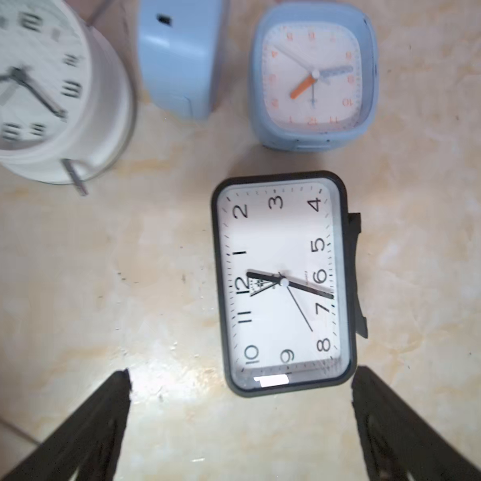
Check whether the black alarm clock at [284, 283] sits less than 46 mm away from the jaw tips. No
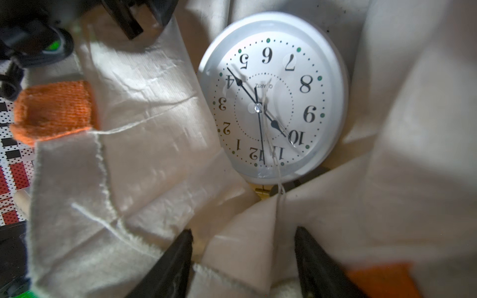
Check whether the white clock at [273, 103] sits less than 200 mm away from the jaw tips. Yes
